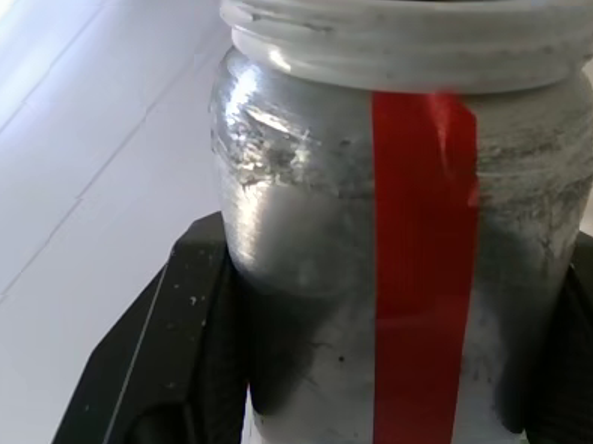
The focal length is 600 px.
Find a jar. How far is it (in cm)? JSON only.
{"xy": [474, 35], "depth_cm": 5.5}
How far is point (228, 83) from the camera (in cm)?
6.8
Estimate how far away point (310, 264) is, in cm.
6.3
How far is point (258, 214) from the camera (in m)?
0.065
